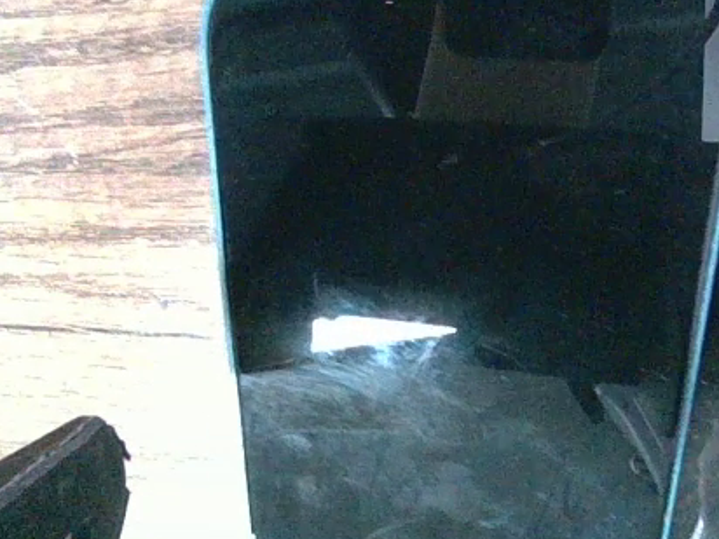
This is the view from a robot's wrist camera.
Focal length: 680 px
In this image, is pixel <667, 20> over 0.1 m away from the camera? no
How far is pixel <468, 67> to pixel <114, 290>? about 0.097 m
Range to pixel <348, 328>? about 0.104 m
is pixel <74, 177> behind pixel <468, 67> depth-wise yes
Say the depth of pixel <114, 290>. about 0.150 m
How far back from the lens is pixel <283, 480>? about 0.118 m
